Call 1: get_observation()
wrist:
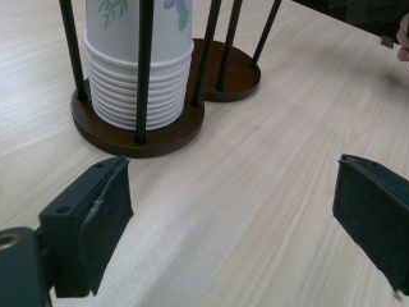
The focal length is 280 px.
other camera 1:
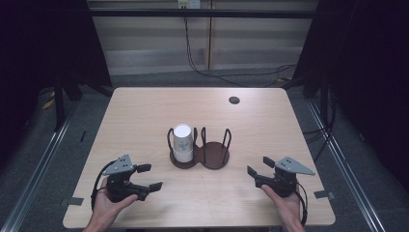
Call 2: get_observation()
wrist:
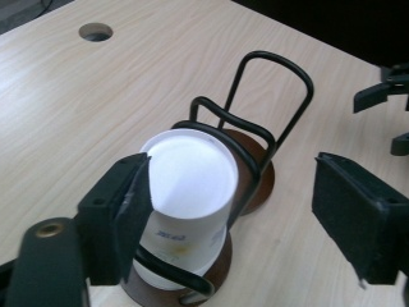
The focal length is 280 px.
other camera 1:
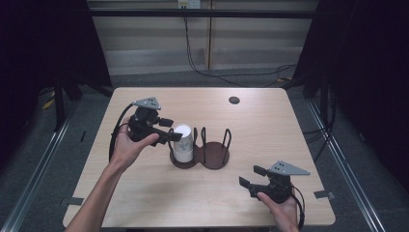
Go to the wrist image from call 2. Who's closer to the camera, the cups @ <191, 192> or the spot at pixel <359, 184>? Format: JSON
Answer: {"result": "spot at pixel <359, 184>"}
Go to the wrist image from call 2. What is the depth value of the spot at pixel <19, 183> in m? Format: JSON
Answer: {"result_m": 0.270}
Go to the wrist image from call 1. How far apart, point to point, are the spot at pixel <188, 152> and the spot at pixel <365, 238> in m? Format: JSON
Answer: {"result_m": 0.150}
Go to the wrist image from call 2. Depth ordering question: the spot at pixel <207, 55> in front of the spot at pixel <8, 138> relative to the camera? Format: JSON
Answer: {"result": false}
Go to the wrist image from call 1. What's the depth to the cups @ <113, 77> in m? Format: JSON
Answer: {"result_m": 0.174}
